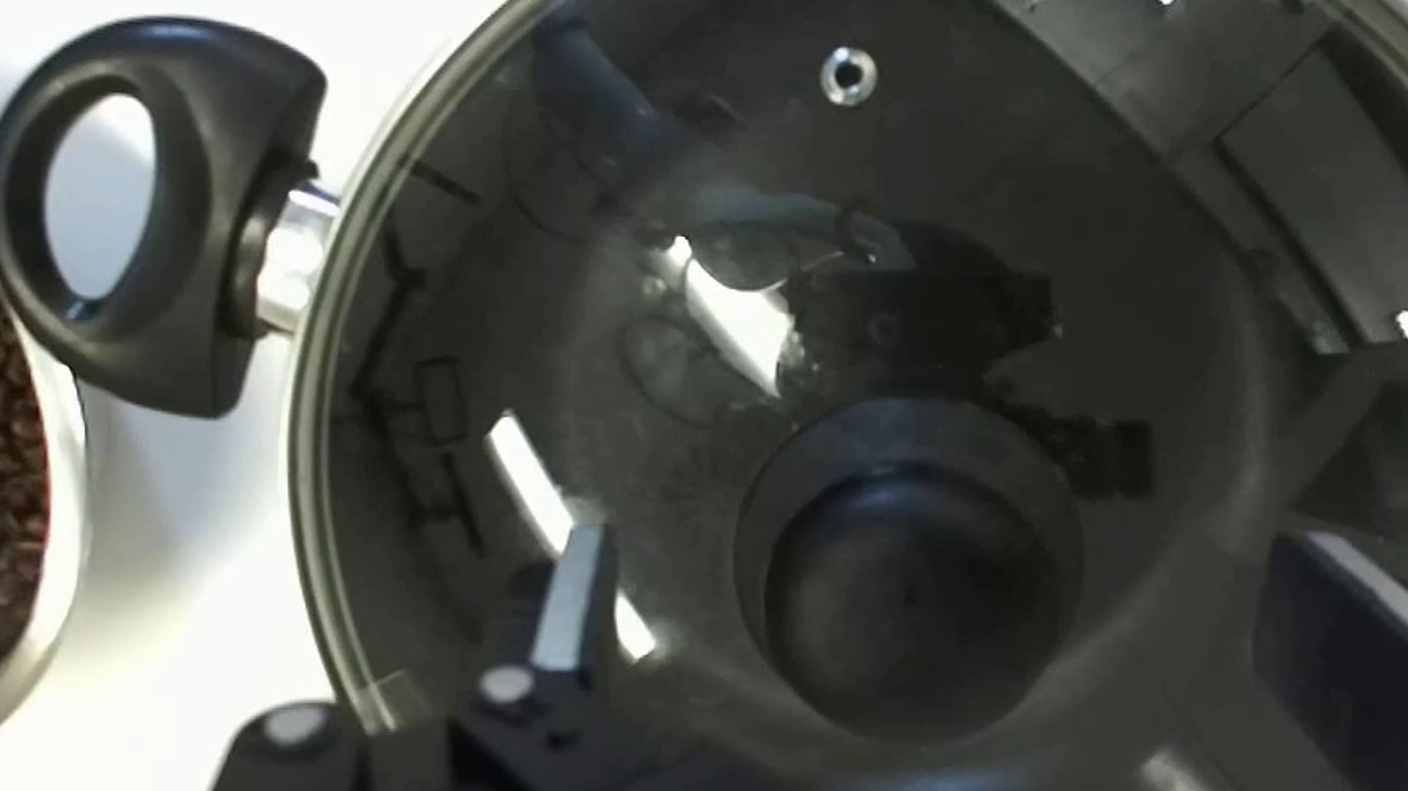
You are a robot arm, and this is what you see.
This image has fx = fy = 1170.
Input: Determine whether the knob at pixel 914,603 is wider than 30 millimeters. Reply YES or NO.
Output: YES
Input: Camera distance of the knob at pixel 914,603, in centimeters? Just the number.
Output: 17.5
